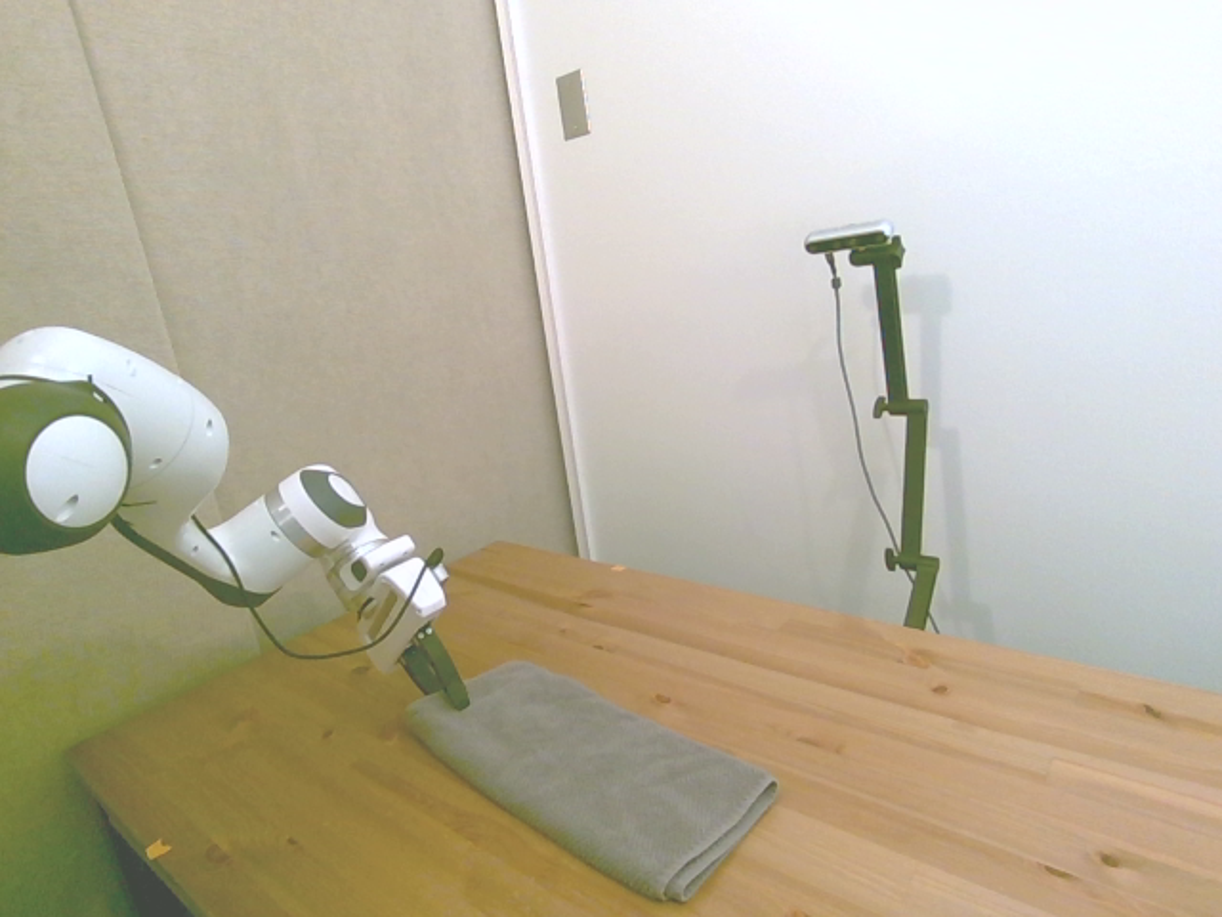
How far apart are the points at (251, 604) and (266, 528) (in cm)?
9.3
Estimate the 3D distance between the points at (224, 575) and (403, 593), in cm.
18.5
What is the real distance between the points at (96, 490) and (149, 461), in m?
0.13
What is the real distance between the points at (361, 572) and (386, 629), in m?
0.09
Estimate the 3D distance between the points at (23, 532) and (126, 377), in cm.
16.7
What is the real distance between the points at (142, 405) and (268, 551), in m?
0.28
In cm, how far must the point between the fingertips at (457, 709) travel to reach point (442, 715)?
2.3
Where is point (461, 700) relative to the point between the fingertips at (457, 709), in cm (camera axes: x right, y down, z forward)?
0.9, -1.8, -2.1
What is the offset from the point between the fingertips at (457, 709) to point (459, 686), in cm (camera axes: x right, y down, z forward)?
0.5, -3.2, -1.5
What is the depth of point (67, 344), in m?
0.54
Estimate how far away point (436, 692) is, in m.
0.91
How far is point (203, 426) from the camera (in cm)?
63.6
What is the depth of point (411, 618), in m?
0.85
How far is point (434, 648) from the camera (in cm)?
87.7
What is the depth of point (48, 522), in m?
0.45
